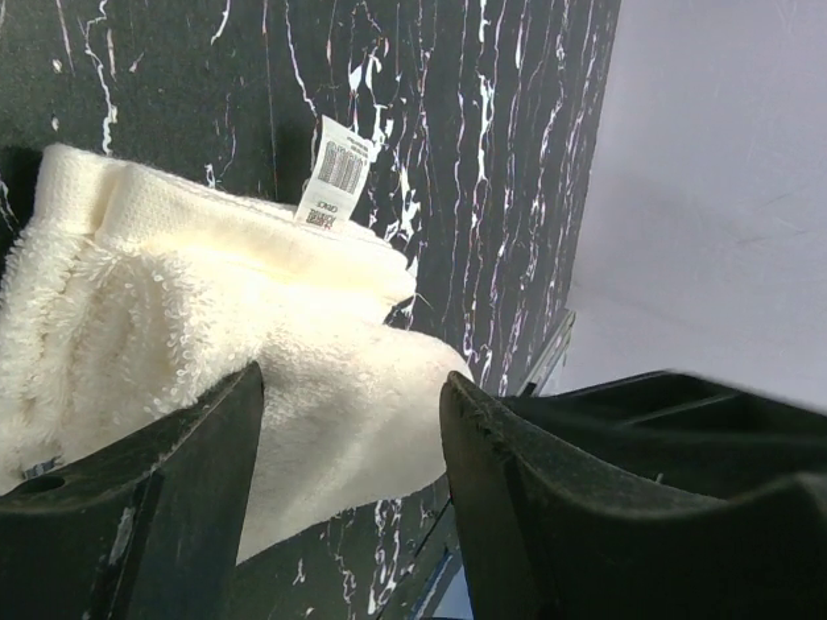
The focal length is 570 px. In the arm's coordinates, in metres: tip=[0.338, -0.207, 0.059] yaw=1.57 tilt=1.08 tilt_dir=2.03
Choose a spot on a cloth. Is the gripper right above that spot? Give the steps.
Cloth: at (170, 284)
Where the gripper would land: (344, 380)
Gap right in the picture ≈ -0.031 m
Gap up in the picture ≈ 0.034 m
Picture right, in the arm's axes = (cos(yaw), sin(yaw)) = (cos(1.57), sin(1.57)) = (0.001, 1.000)
Picture up, in the arm's axes = (-sin(yaw), cos(yaw)) = (-1.000, 0.001)
Move = gap right × picture right + gap up × picture up = -0.031 × (0.001, 1.000) + 0.034 × (-1.000, 0.001) = (-0.034, -0.031) m
New position = tip + move = (0.338, -0.207) + (-0.034, -0.031) = (0.304, -0.238) m
Distance to move = √((-0.034)² + (-0.031)²) = 0.046 m
Lined up (within 0.02 m)? 0.046 ≥ 0.02, so no
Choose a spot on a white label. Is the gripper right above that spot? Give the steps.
White label: at (329, 198)
Where the gripper would land: (344, 380)
Gap right in the picture ≈ 0.045 m (as if seen from straight overhead; perspective puts the point's pixel left of the landing spot)
Gap up in the picture ≈ 0.032 m
Picture right, in the arm's axes = (cos(yaw), sin(yaw)) = (cos(1.57), sin(1.57)) = (0.001, 1.000)
Picture up, in the arm's axes = (-sin(yaw), cos(yaw)) = (-1.000, 0.001)
Move = gap right × picture right + gap up × picture up = 0.045 × (0.001, 1.000) + 0.032 × (-1.000, 0.001) = (-0.032, 0.045) m
New position = tip + move = (0.338, -0.207) + (-0.032, 0.045) = (0.306, -0.162) m
Distance to move = √((-0.032)² + 0.045²) = 0.055 m
Lined up (within 0.02 m)? 0.055 ≥ 0.02, so no
